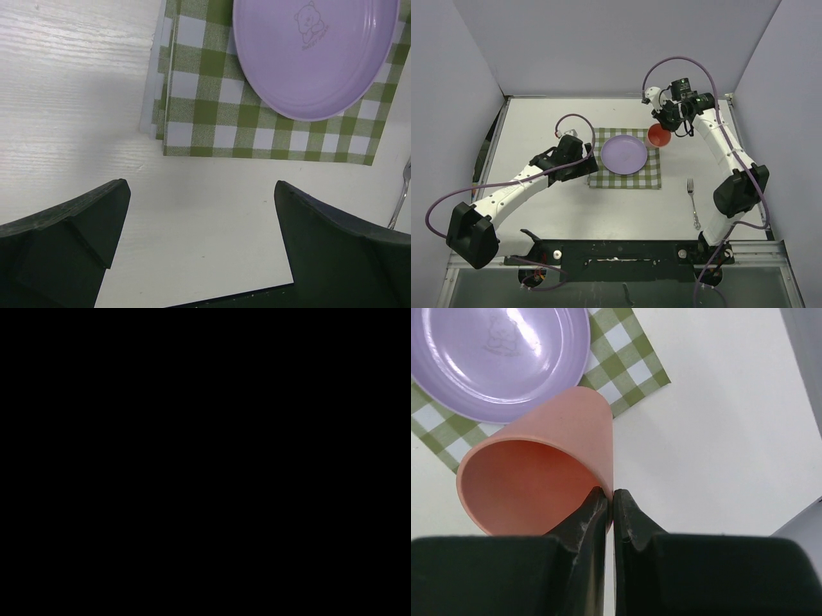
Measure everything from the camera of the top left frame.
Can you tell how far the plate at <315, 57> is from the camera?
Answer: About 28 centimeters from the camera.
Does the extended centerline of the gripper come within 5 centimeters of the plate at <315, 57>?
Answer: no
